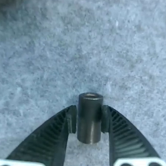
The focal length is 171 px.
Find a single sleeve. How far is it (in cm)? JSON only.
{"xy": [90, 120], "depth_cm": 11.7}
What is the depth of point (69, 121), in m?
0.109
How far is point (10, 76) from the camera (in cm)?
13.1
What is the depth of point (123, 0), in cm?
12.1
